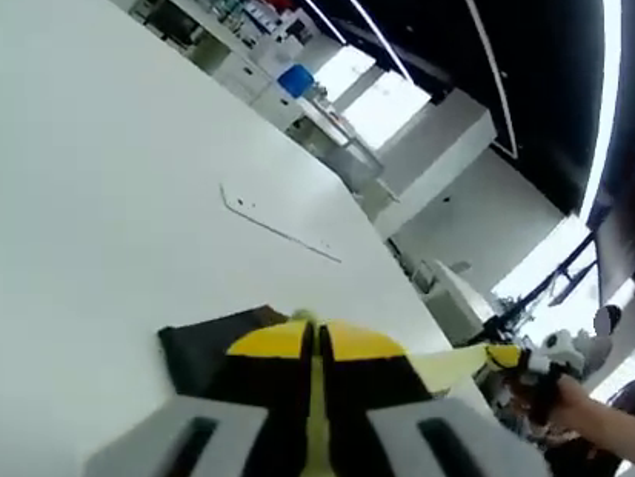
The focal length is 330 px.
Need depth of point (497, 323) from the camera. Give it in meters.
1.00 m
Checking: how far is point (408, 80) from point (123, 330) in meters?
6.33 m
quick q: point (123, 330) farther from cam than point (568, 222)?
No
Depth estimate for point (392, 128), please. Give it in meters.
5.40 m
